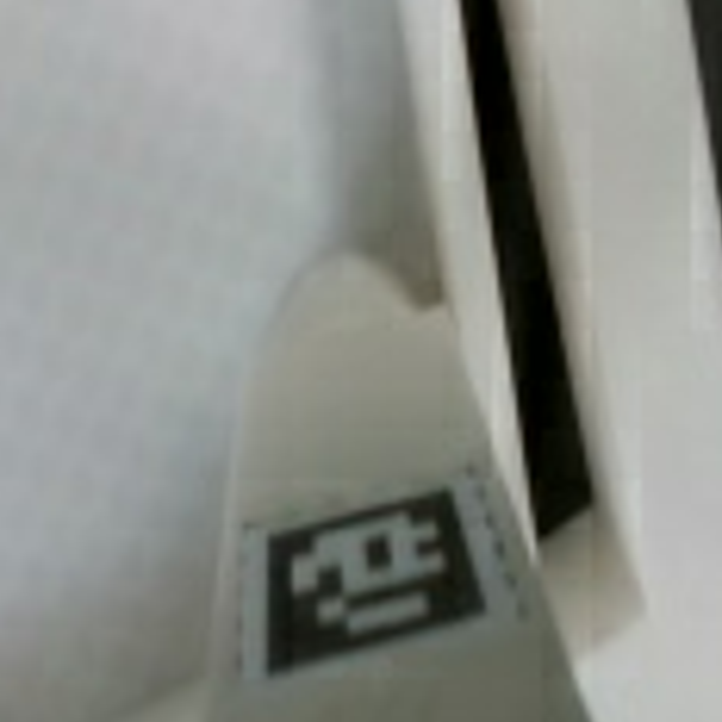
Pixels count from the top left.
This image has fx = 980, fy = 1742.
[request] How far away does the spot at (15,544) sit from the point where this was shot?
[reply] 16.9cm
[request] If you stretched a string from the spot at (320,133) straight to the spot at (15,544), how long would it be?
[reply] 6.6cm
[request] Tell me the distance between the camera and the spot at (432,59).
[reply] 14.4cm
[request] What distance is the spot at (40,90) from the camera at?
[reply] 16.0cm
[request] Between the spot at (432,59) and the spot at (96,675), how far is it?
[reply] 8.6cm
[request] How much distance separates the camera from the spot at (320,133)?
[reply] 16.4cm
